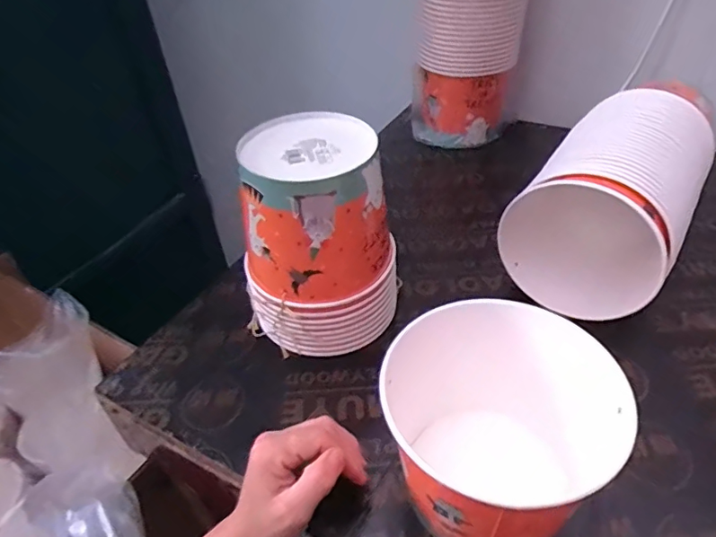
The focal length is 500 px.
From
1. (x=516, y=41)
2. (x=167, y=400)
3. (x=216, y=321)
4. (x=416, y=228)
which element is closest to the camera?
(x=167, y=400)

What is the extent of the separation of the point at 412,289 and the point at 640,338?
0.832 ft

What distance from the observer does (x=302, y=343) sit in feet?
1.77

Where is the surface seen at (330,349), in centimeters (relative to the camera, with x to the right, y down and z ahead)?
(-3.0, 8.8, 54.7)

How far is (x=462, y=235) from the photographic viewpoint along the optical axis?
2.267 ft

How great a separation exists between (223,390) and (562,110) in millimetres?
741

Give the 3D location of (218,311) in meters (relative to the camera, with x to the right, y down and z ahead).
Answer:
(-0.172, 0.053, 0.623)

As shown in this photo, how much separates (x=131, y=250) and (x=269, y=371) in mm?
1036

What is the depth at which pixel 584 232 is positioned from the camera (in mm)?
629

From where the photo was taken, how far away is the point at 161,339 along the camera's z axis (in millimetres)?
589

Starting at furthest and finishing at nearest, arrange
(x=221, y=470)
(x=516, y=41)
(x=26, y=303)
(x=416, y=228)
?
(x=26, y=303)
(x=516, y=41)
(x=416, y=228)
(x=221, y=470)

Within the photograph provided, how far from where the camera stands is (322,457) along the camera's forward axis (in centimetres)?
37.0

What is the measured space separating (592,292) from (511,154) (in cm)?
30.7

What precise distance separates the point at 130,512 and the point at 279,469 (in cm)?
29.6

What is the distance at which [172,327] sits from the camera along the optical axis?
0.60 metres

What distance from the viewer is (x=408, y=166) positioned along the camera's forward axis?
843 millimetres

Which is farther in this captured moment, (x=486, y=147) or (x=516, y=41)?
(x=486, y=147)

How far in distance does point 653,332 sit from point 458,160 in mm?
439

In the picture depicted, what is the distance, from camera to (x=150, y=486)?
62.2cm

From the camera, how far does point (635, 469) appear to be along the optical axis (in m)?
0.43

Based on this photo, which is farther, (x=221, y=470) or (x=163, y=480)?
(x=163, y=480)

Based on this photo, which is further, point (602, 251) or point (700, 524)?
point (602, 251)

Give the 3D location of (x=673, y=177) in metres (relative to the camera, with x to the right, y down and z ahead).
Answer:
(0.360, -0.104, 0.575)
